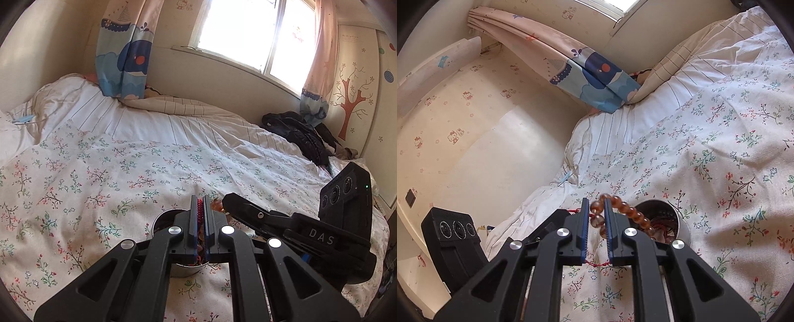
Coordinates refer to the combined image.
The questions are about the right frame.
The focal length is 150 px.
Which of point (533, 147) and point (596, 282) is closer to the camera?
point (596, 282)

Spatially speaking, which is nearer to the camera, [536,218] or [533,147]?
[536,218]

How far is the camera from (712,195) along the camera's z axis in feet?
0.50

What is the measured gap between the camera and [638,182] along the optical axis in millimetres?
321

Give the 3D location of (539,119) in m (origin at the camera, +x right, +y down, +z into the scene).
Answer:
(-0.409, -0.339, 1.011)

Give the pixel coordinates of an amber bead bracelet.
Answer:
(627,211)

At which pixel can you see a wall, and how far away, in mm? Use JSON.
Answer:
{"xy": [471, 124], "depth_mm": 731}

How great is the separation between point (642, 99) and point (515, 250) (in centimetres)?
86.0

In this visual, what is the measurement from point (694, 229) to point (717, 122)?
0.20 meters

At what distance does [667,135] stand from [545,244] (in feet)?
1.24

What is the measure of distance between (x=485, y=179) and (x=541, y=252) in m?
0.88

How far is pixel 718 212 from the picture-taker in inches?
5.28

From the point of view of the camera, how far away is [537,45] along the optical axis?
2.433ft

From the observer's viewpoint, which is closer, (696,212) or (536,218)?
(696,212)

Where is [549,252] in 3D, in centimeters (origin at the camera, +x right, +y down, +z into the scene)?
(-2.2, 4.1, 6.2)

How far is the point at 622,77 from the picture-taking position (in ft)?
2.49

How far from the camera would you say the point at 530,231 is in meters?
0.45

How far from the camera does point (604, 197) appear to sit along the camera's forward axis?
13.3 cm

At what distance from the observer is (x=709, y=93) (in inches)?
10.37

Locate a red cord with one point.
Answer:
[595, 264]
